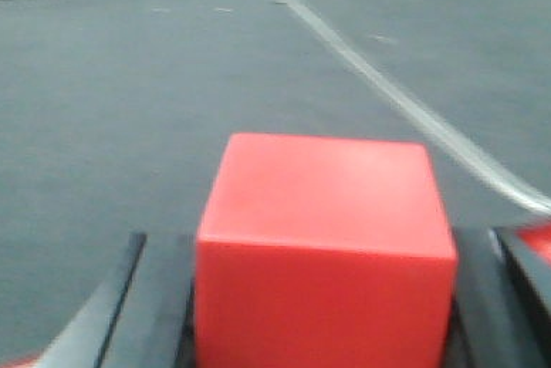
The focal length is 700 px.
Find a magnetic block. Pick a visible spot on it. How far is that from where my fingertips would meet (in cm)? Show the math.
Where the fingertips would meet: at (310, 256), depth: about 12.0 cm
Magnetic block: at (327, 259), depth: about 8.8 cm
Ahead = object depth - fingertip depth = 8.8 - 12.0 = -3.2 cm
Right of the fingertips: about 0.2 cm
Down from the fingertips: about -0.8 cm
Total distance = sqrt(ahead^2 + right^2 + down^2) = sqrt((-3.2)^2 + 0.2^2 + (-0.8)^2) = 3.3 cm
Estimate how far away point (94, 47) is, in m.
0.970
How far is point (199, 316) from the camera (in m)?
0.094
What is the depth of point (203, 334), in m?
0.093
